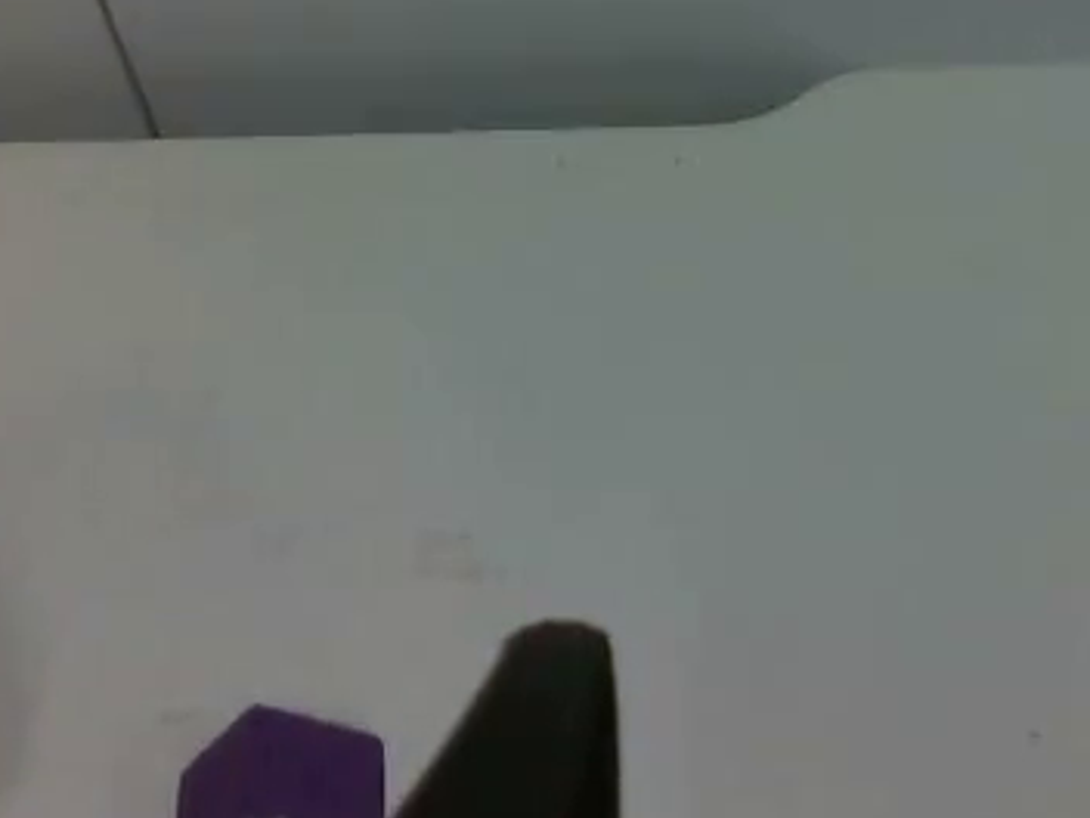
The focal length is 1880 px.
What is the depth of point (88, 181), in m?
0.738
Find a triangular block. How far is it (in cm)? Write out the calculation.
Position in the image: (283, 785)
Edges: (178, 792), (383, 758)
Size in the image = sqrt((383 - 178)**2 + (792 - 758)**2) = 208 px
Actual size ~ 5.8 cm
Distance = focal length * actual size / size in the image = 1880 * 5.8 / 208 = 52.4 cm
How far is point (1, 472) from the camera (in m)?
0.632
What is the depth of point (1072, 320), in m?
0.638
